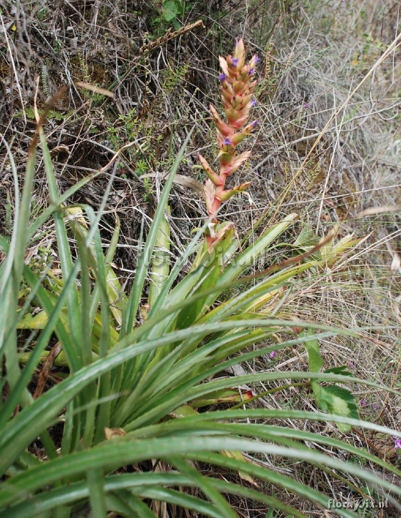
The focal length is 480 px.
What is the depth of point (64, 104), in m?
0.939
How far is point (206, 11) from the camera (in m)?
1.109
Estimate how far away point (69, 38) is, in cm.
96.4
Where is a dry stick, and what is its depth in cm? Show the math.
Location: (170, 36)
Edges: (139, 51), (202, 21)
Apparent size = √((202 - 139)² + (51 - 21)²) = 70 px
Real size ≈ 13.3 cm
Depth = focal length × real size / apparent size = 480 × 13.3 / 70 = 91.2 cm
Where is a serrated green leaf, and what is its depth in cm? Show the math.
Location: (335, 402)
Edges: (312, 381), (356, 418)
Apparent size = √((356 - 312)² + (418 - 381)²) = 57 px
Real size ≈ 7.2 cm
Depth = focal length × real size / apparent size = 480 × 7.2 / 57 = 60.6 cm
